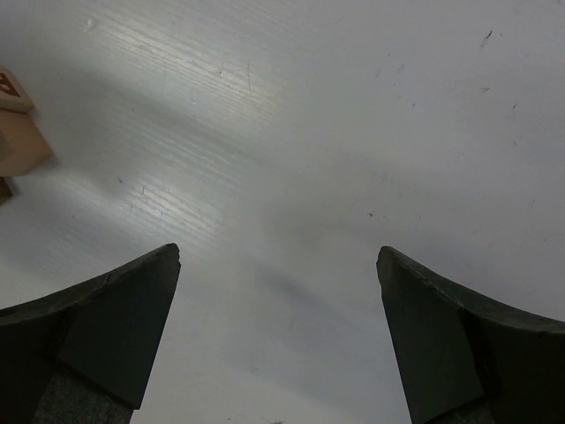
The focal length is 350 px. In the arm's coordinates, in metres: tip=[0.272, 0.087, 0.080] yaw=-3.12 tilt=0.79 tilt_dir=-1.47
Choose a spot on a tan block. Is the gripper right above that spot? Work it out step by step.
Tan block: at (24, 147)
Where the gripper would land: (292, 229)
Error right in the image ≈ -0.159 m
Error up in the image ≈ 0.051 m
Image right, in the arm's axes = (cos(yaw), sin(yaw)) = (cos(-3.12), sin(-3.12)) = (-1.000, -0.022)
Image up, in the arm's axes = (-sin(yaw), cos(yaw)) = (0.022, -1.000)
Move = error right * image right + error up * image up = -0.159 * (-1.000, -0.022) + 0.051 * (0.022, -1.000) = (0.160, -0.048) m
Goal = tip + move = (0.272, 0.087) + (0.160, -0.048) = (0.432, 0.039) m
Distance to move = sqrt(0.160^2 + (-0.048)^2) = 0.167 m
Lined up (within 0.02 m)? 0.167 >= 0.02, so no
